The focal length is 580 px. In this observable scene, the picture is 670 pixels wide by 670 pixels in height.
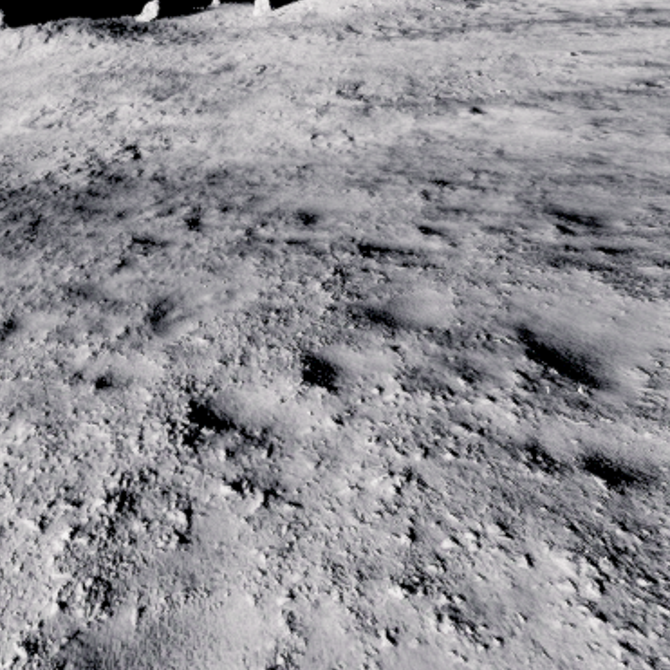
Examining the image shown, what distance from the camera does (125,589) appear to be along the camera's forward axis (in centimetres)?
319

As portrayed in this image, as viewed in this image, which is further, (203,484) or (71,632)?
(203,484)

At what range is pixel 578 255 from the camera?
704 centimetres

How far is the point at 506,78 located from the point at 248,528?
2269 centimetres

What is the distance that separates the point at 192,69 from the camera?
3720 centimetres

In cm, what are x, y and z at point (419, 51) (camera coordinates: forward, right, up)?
(3013, 432, 1488)

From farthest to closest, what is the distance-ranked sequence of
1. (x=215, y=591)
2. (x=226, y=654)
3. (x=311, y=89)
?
1. (x=311, y=89)
2. (x=215, y=591)
3. (x=226, y=654)

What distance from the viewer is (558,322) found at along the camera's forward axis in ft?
18.2

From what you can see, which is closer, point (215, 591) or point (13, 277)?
point (215, 591)

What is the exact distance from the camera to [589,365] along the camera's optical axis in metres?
4.84

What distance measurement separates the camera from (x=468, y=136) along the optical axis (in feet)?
50.5

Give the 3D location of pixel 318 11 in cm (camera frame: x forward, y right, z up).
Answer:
(5103, -160, 2938)

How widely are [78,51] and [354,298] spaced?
200ft

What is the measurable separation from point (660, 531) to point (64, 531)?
3.46 m

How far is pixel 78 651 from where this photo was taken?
2.89 meters

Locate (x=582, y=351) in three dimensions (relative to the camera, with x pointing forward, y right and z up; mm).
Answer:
(5050, 2009, -116)

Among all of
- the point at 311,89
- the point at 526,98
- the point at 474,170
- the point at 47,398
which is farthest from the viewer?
the point at 311,89

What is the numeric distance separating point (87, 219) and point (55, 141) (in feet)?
52.3

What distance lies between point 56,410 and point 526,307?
4504 mm

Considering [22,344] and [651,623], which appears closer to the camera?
[651,623]

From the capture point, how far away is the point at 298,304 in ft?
21.1

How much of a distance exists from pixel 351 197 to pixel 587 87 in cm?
1258

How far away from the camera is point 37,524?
12.1 feet
